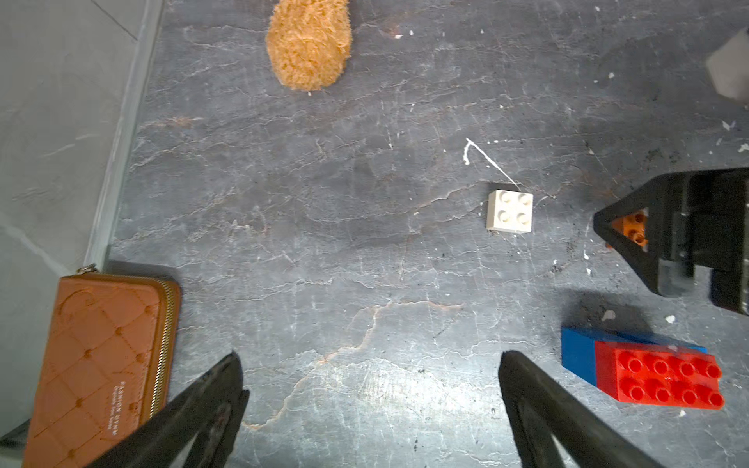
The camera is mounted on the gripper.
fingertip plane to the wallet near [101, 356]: 9 centimeters
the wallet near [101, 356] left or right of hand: left
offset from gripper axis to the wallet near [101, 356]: 23 centimeters to the left, 10 centimeters down
